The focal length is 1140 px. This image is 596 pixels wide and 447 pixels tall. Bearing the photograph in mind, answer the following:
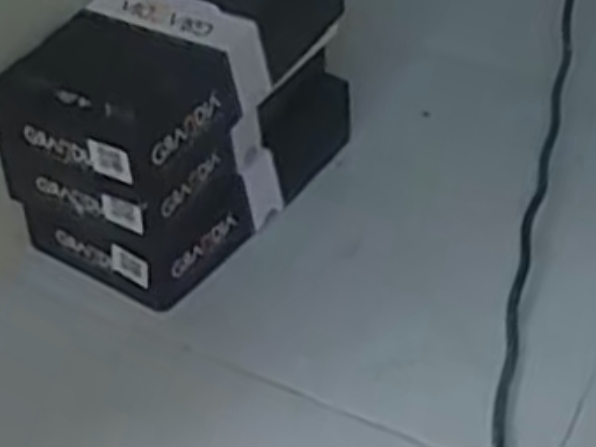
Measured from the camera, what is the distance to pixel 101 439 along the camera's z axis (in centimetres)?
92.3

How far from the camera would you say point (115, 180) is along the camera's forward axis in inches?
34.50

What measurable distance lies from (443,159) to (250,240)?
0.704 ft

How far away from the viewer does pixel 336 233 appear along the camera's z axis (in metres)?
1.076

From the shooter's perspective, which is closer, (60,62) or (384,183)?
(60,62)

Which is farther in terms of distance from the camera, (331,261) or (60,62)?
(331,261)

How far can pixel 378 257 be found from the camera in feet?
3.452

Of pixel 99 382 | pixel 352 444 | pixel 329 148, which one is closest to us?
pixel 352 444

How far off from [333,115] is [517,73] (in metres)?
0.228

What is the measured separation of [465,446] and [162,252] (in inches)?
11.56

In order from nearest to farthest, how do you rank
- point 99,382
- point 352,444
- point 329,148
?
point 352,444, point 99,382, point 329,148

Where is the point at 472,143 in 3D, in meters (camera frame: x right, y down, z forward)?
(0.172, -0.080, 1.152)

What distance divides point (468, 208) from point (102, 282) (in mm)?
344

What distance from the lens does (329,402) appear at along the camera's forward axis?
2.985 feet

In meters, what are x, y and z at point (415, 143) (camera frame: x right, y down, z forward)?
(0.119, -0.081, 1.166)

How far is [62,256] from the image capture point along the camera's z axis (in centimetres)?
102.1

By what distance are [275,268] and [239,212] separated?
0.063 m

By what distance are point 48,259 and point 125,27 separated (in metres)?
0.229

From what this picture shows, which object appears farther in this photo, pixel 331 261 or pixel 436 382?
pixel 331 261

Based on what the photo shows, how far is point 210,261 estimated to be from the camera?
40.50 inches

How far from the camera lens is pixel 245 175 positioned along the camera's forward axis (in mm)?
1021

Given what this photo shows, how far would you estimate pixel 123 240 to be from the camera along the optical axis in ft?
3.114

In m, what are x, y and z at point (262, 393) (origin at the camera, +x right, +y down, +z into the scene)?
(-0.029, 0.138, 0.931)
